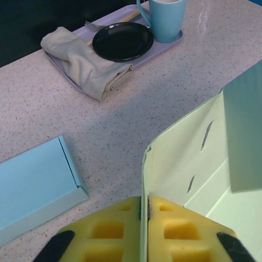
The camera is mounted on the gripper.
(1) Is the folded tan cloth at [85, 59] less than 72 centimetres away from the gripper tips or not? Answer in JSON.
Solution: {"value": true}
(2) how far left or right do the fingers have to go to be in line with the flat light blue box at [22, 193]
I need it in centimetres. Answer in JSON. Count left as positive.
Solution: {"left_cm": 17.7}
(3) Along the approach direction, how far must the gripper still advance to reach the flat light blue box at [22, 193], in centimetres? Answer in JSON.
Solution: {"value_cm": 15.9}
